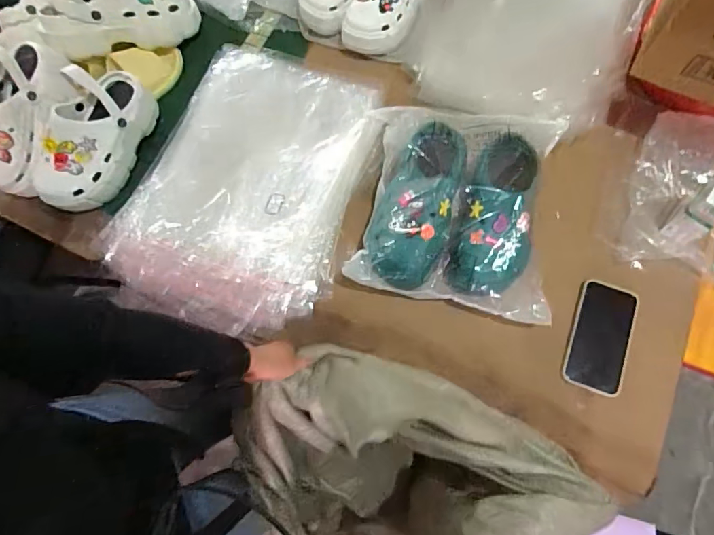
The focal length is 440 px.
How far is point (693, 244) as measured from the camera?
65.8cm

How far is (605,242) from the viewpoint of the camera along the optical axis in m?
0.669

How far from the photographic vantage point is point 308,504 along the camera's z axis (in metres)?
1.094

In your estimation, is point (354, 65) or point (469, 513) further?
point (354, 65)

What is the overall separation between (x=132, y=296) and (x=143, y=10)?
19.75 inches

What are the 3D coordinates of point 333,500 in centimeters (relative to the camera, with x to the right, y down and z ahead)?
(-5.9, 57.9, 109.4)

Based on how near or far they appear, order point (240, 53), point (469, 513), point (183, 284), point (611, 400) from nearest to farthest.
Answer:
point (469, 513), point (611, 400), point (183, 284), point (240, 53)

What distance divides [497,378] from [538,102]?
17.55 inches

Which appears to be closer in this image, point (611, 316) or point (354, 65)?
point (611, 316)

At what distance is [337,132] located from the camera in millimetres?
720

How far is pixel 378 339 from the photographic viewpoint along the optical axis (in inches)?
26.59

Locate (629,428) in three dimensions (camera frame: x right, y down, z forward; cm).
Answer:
(37.7, 22.3, 59.6)

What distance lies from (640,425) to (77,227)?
90.5 cm

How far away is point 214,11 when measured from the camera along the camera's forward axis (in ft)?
2.828

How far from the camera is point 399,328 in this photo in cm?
67.5

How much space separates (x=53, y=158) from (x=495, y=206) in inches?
26.51

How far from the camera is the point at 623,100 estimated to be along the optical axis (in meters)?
0.750

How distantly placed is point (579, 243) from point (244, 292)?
519 millimetres

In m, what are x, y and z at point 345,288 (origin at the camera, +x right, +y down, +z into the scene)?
(-0.018, 0.034, 0.695)

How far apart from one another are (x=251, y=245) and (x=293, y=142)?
0.193 meters

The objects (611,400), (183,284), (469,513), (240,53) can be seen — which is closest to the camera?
(469,513)

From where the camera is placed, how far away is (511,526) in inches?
20.08

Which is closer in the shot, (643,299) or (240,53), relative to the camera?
(643,299)
